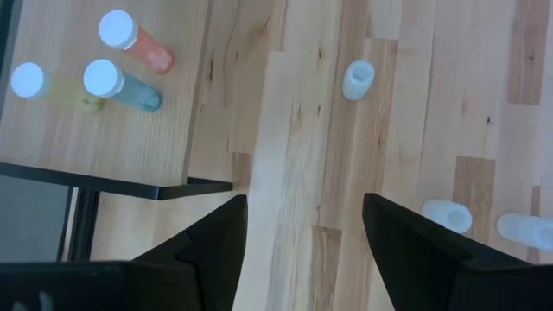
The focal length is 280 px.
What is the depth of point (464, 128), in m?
0.358
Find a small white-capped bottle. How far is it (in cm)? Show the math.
Position in the image: (359, 72)
Opposite edges: (344, 75), (370, 85)
Apparent size = sqrt((370 - 344)**2 + (85 - 75)**2) = 28 px
Actual size ~ 3.2 cm
Distance from the camera = focal length * actual size / apparent size = 280 * 3.2 / 28 = 32.0 cm
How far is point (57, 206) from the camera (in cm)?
41.7
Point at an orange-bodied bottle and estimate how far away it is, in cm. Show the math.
Position in the image: (123, 34)
Opposite edges: (104, 17), (165, 72)
Apparent size = sqrt((165 - 104)**2 + (72 - 17)**2) = 82 px
Actual size ~ 6.2 cm
Distance from the camera = focal length * actual size / apparent size = 280 * 6.2 / 82 = 21.2 cm
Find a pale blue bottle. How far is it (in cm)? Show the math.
Position in the image: (110, 83)
Opposite edges: (86, 68), (154, 110)
Apparent size = sqrt((154 - 86)**2 + (110 - 68)**2) = 80 px
Actual size ~ 6.1 cm
Distance from the camera = focal length * actual size / apparent size = 280 * 6.1 / 80 = 21.4 cm
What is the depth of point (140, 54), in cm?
22.3
